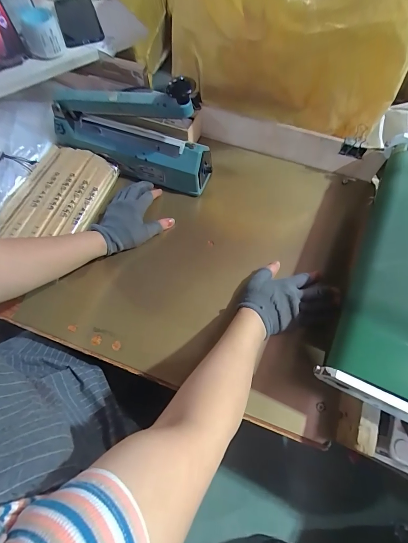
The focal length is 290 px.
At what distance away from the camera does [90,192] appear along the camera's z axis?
1.738 ft

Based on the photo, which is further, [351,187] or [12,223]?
[351,187]

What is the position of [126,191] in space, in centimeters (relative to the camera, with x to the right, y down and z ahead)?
(-14.3, -14.9, 53.2)

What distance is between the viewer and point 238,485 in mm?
797

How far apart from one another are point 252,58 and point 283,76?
61 millimetres

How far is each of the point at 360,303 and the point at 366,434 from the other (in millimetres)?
161

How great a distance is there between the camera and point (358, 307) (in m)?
0.370

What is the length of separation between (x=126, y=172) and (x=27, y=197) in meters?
0.185

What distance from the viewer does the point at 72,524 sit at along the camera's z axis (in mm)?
147

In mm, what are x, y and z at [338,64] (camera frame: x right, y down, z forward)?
(207, -317, 441)

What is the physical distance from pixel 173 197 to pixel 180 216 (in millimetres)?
42

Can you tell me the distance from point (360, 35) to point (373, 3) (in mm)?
33

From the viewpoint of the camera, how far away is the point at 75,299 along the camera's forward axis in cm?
49.3

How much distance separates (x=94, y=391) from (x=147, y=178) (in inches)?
15.51

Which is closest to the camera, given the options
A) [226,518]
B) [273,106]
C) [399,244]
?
[399,244]

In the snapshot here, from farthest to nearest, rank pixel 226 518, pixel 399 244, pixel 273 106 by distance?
pixel 226 518 → pixel 273 106 → pixel 399 244

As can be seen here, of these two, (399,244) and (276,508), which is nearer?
(399,244)

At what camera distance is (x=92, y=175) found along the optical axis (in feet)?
1.771

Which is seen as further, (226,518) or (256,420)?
(226,518)

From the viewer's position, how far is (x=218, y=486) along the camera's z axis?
79.4 cm

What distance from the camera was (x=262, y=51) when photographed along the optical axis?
426mm

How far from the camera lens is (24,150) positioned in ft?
1.801

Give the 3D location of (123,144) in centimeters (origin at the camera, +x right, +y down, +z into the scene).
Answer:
(-15.0, -23.4, 53.2)
